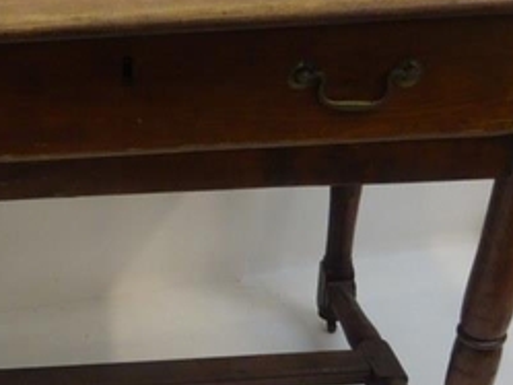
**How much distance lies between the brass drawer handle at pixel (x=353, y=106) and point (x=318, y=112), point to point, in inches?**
about 1in

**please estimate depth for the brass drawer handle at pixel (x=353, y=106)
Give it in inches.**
about 37in

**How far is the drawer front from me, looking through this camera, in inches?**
about 37in

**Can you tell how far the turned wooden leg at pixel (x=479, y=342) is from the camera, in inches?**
about 42in

